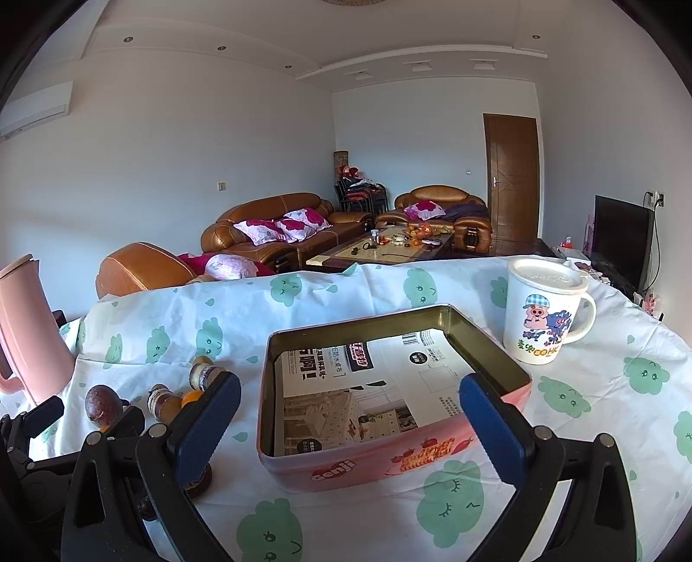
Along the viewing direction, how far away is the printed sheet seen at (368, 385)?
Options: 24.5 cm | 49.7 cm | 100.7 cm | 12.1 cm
24.5 cm
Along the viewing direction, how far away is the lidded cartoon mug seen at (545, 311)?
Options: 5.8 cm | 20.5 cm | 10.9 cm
20.5 cm
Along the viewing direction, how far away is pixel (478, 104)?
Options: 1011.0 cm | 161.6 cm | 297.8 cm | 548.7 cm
297.8 cm
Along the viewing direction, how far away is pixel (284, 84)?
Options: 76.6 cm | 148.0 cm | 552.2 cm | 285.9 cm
285.9 cm
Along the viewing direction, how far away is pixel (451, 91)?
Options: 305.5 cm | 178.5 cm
305.5 cm
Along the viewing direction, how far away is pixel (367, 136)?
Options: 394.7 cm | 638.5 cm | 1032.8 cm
394.7 cm
